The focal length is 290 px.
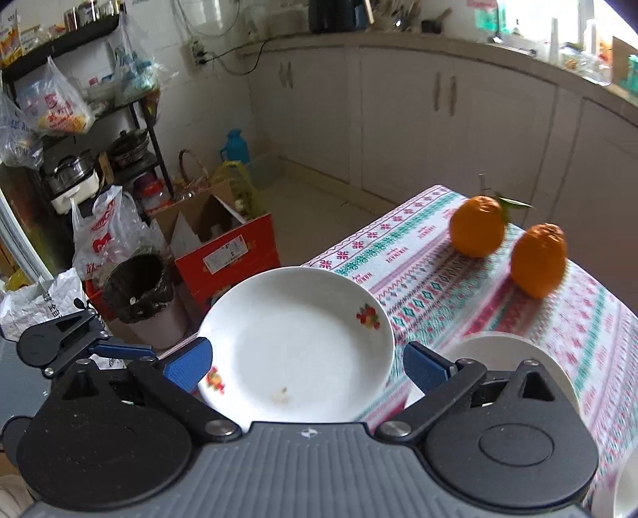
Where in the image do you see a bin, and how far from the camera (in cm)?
(139, 283), 92.7 cm

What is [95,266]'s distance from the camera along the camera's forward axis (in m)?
0.975

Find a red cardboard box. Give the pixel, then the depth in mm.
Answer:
(227, 255), 823 mm

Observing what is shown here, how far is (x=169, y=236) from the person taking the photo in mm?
1004

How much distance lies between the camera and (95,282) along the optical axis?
964mm

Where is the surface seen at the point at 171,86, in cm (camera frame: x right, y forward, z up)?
(-73.6, 123.8, 100.4)

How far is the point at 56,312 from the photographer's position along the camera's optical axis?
555 millimetres

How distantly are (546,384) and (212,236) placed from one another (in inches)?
44.36

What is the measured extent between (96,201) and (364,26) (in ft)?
4.187

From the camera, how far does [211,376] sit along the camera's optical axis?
0.246m

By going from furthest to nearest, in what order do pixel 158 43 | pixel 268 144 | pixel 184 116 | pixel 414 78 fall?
pixel 268 144, pixel 184 116, pixel 158 43, pixel 414 78

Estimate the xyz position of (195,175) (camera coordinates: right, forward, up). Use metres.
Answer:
(-0.621, 1.491, 0.540)

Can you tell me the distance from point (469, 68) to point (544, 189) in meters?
0.449

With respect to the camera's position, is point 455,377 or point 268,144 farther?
point 268,144

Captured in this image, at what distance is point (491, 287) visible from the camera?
0.319 m

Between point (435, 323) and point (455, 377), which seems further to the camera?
point (435, 323)

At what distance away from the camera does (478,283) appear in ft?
1.066

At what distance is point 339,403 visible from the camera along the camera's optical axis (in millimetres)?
238

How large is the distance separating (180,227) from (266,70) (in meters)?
1.049
